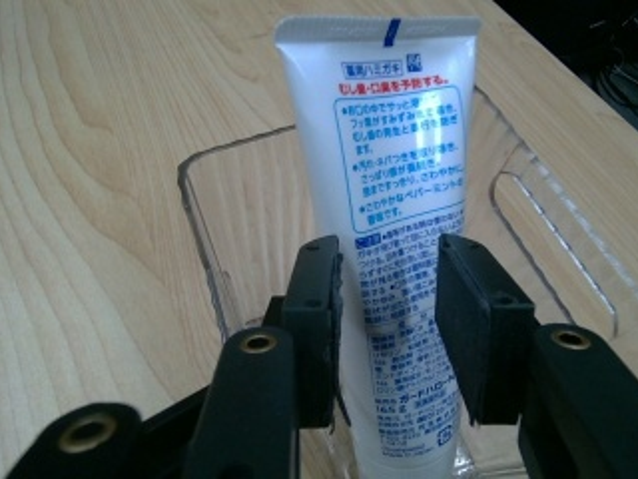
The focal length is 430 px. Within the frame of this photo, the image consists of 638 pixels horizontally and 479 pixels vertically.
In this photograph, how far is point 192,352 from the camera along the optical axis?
195 millimetres

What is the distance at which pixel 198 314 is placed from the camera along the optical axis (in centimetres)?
20.4

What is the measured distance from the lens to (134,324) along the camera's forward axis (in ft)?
0.655

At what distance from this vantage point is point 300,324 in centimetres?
7.3

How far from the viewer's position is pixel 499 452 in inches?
7.04

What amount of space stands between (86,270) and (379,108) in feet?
0.571

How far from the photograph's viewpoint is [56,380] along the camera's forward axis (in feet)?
0.608

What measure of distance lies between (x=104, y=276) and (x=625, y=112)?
175.4cm

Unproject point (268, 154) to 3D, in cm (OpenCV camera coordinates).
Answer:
(-2.9, -5.0, 25.9)

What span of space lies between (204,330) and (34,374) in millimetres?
67

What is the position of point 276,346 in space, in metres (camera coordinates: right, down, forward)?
(-0.006, 0.017, 0.068)

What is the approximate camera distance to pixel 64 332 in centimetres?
19.6

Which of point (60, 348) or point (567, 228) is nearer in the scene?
point (60, 348)

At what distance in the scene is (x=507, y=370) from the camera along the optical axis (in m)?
0.071

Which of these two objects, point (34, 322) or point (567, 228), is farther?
point (567, 228)

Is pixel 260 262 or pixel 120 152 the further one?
pixel 120 152

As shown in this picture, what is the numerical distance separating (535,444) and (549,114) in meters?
0.300
